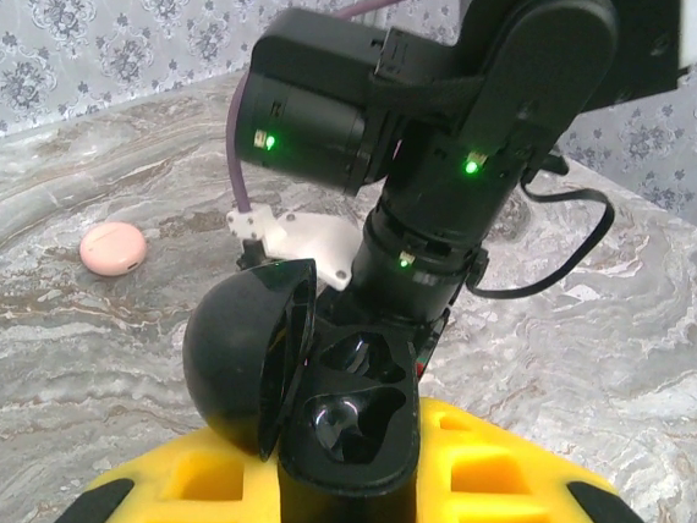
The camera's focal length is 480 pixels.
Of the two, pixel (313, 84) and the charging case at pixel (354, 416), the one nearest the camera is the charging case at pixel (354, 416).
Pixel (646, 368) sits 0.411m from the camera.
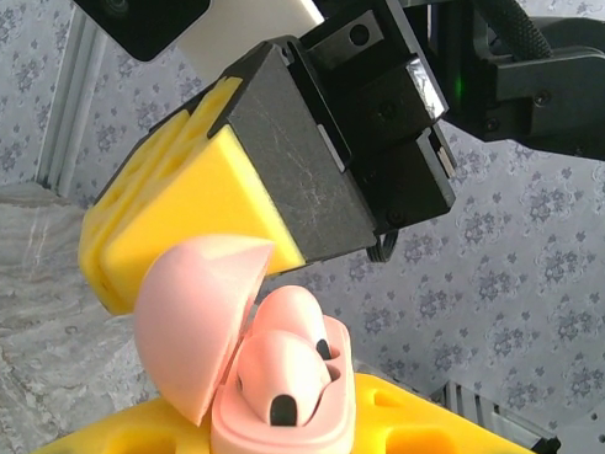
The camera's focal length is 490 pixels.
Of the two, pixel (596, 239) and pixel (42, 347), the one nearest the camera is pixel (42, 347).
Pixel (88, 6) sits 0.150m from the camera.
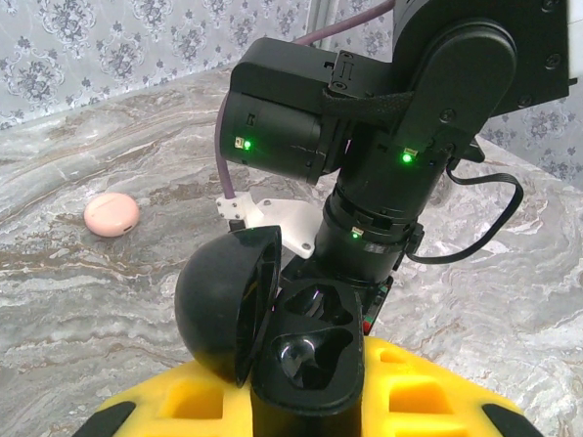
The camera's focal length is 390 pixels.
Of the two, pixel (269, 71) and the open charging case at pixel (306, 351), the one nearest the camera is the open charging case at pixel (306, 351).
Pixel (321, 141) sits 0.203m from the camera.
